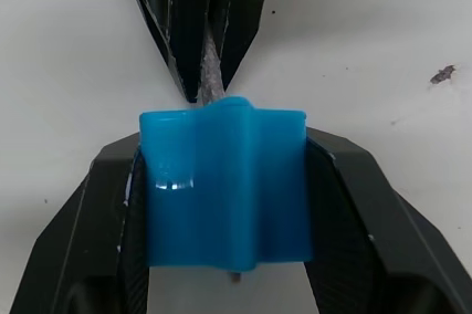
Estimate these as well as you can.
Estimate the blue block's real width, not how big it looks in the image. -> around 29 millimeters
